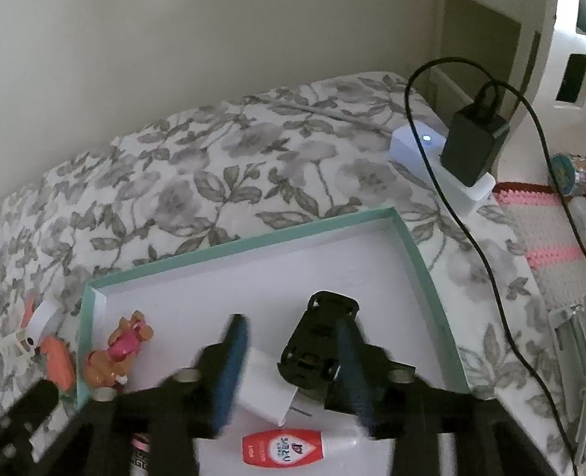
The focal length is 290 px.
(1) What depth does the camera see the black toy car located at (317, 349) at in inches?
Solution: 6.4 inches.
(2) Depth estimate for the spot at (277, 95), please. In inches, please.
Solution: 15.4 inches.
(3) Report the depth value at the spot at (62, 124). In inches, please.
Solution: 15.3 inches.
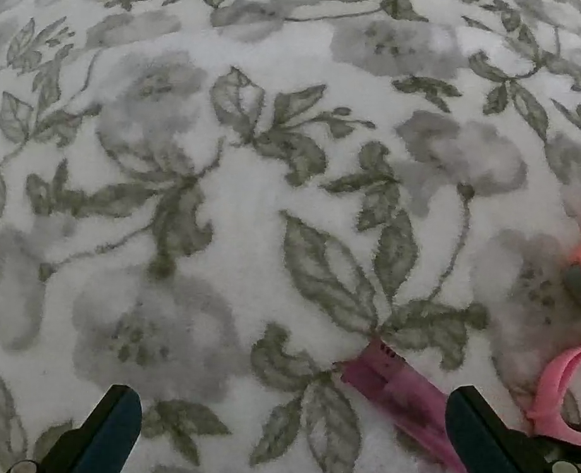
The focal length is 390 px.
(4) What depth does the camera see the floral blanket located at (192, 238) at in inches?
Solution: 6.2 inches.
(5) Depth estimate for the spot at (347, 214), please. In inches, please.
Solution: 6.3 inches.
(6) Report the depth value at the spot at (314, 401). In inches, please.
Solution: 5.3 inches.
